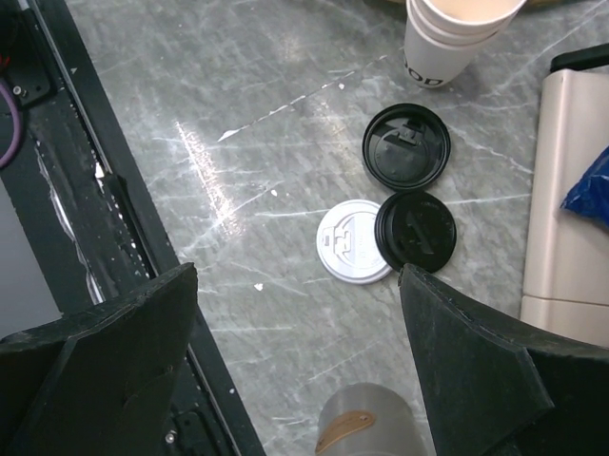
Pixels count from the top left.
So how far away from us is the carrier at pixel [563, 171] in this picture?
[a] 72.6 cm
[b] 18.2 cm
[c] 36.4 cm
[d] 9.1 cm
[c]
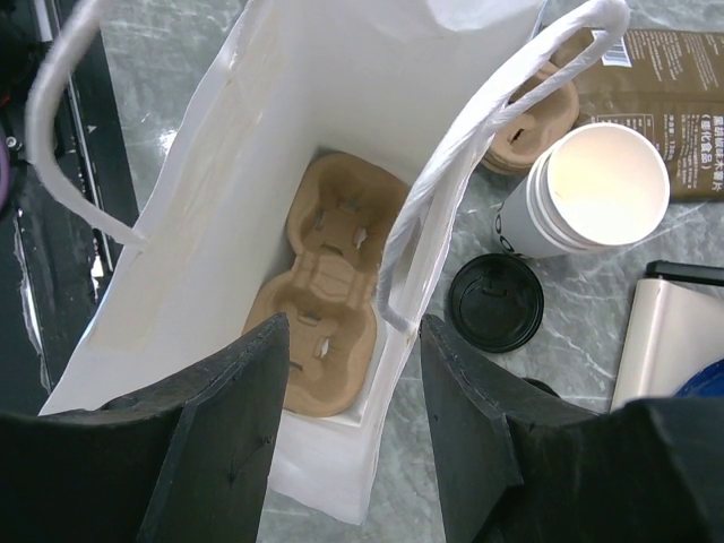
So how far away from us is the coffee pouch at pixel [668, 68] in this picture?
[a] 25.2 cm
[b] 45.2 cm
[b]
